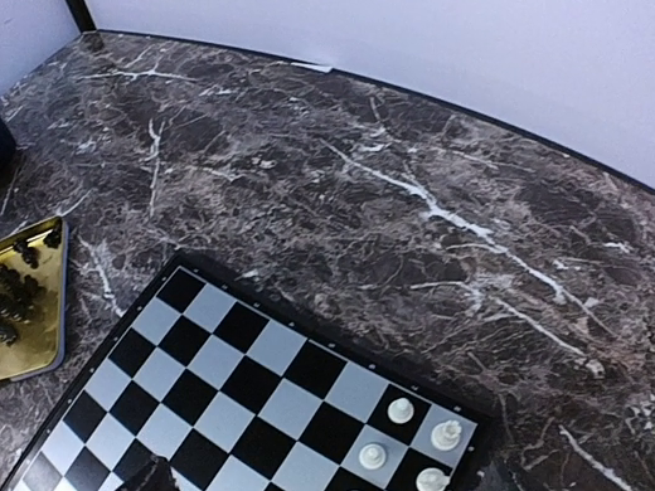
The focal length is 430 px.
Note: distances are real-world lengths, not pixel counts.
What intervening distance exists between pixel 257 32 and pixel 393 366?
1.669 feet

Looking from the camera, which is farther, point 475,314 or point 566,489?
point 475,314

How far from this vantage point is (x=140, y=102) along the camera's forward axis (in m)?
0.53

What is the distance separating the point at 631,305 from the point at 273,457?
30.3 centimetres

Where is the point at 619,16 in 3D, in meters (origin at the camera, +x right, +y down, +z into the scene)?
(0.260, -0.209, 0.290)

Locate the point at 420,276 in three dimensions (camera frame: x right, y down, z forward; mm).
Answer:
(73, 24, 333)

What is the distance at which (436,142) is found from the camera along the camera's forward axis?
16.52 inches

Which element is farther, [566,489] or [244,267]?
[244,267]

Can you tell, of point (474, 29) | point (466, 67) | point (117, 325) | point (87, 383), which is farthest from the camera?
point (466, 67)

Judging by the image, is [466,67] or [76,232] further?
[466,67]

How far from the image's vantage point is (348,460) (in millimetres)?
243

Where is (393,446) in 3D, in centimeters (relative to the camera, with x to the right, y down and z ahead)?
(4.1, 12.4, 24.5)

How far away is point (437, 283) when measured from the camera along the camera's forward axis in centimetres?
32.8

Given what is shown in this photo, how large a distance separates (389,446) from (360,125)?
1.051 ft

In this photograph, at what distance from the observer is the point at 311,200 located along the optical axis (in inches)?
15.35

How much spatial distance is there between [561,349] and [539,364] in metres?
0.02

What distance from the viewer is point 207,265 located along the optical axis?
0.36 metres

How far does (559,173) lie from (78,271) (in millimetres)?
481

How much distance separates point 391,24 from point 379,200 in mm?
225

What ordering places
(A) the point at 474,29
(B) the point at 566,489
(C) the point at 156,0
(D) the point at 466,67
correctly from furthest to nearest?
(C) the point at 156,0 > (D) the point at 466,67 > (A) the point at 474,29 > (B) the point at 566,489

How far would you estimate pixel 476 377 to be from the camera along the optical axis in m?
0.28

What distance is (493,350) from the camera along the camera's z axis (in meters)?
0.29

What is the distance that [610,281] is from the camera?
31.1 cm
